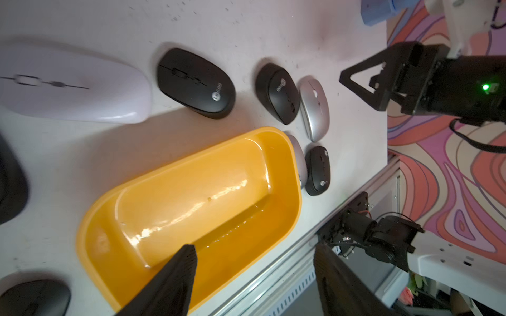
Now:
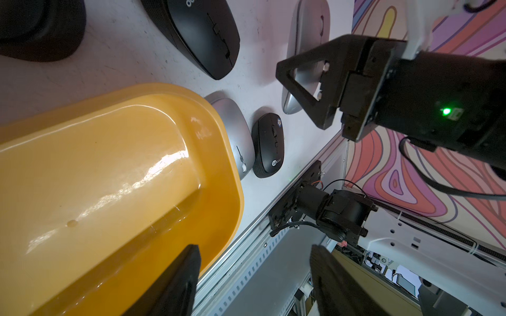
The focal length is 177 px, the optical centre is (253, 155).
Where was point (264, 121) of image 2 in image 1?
[314, 151]
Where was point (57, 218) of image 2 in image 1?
[204, 195]
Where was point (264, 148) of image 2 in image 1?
[315, 171]
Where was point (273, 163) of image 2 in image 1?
[322, 183]
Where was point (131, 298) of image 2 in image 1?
[229, 255]
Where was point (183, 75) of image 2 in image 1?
[267, 122]
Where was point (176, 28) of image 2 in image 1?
[270, 100]
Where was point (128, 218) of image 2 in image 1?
[230, 204]
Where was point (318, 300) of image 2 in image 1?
on the gripper
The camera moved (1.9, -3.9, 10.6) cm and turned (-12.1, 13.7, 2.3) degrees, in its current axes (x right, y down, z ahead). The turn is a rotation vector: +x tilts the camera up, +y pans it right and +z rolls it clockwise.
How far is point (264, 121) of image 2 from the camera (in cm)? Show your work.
In image 1: (314, 151)
Lens distortion: small
With the camera's turn undone = (314, 151) rotated by (12.1, -13.7, -2.3) degrees = (269, 112)
Disparity in y = 112 - 121 = -9 px, too small to triangulate
Depth by eye ≈ 25.0 cm
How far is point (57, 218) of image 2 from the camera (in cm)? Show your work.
In image 1: (204, 195)
Lens distortion: small
With the camera's turn undone = (204, 195) rotated by (12.1, -13.7, -2.3) degrees = (157, 162)
Disparity in x = 157 - 57 = 100 px
Pixels from centre = 157 - 253 = -96 px
Depth = (focal length · move right - pixels from centre · move ahead) / disparity = (177 · 1.9 - (-96) · 10.6) / 100 = (336.3 - (-1017.6)) / 100 = 1353.9 / 100 = 13.5 cm
